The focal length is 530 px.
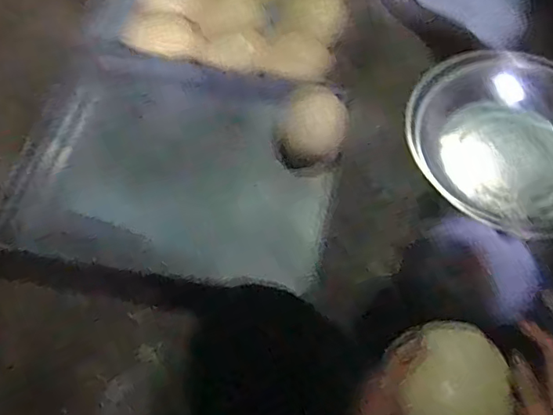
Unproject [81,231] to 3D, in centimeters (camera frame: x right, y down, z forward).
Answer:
(-31.4, 3.6, 89.2)

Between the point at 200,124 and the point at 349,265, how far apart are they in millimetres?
378

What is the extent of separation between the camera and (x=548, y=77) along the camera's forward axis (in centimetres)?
59.5

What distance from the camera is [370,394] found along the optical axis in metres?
0.486

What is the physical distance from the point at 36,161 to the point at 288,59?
0.477 meters

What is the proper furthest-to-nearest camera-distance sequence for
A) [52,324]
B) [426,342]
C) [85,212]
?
1. [85,212]
2. [52,324]
3. [426,342]

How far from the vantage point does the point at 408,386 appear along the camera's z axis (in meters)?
0.480

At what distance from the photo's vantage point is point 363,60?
1.056 metres

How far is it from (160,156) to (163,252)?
17.4 cm

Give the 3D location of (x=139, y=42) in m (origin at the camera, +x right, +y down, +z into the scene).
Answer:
(-0.267, -0.324, 1.035)

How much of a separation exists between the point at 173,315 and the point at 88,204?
252 millimetres

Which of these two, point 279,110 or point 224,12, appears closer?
point 279,110

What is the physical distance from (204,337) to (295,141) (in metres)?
0.357

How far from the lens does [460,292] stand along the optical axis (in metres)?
0.727

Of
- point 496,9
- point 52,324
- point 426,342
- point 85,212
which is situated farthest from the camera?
point 496,9

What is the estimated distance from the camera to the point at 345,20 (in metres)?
1.052

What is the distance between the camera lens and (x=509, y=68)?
23.48 inches

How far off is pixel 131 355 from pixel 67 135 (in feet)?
1.334

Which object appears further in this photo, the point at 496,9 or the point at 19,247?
the point at 496,9

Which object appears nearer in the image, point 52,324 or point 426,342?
point 426,342

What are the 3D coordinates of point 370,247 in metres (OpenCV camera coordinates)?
(0.143, 0.061, 0.805)

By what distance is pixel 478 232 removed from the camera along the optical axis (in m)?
0.710

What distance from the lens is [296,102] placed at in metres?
0.951
